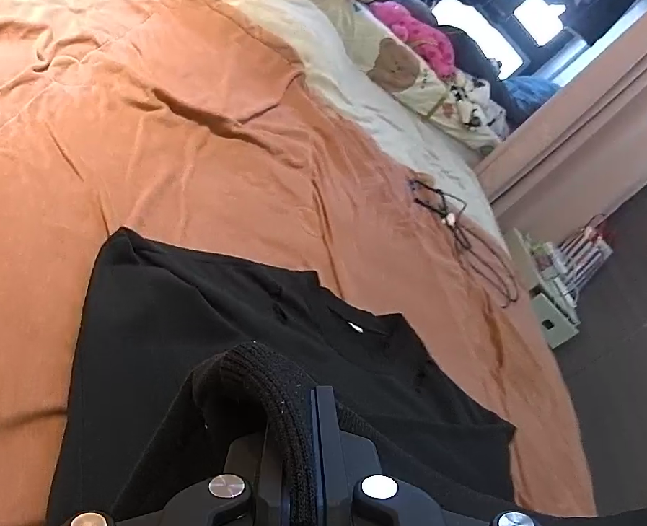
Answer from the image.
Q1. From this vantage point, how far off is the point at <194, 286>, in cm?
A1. 38.8 centimetres.

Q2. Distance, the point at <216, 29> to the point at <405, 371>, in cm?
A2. 69.0 centimetres.

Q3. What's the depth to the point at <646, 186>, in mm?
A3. 1742 millimetres.

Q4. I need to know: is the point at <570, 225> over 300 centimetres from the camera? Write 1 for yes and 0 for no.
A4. 0

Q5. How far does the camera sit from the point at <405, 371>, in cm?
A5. 54.6 centimetres.

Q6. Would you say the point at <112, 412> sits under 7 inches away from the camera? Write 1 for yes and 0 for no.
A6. 0

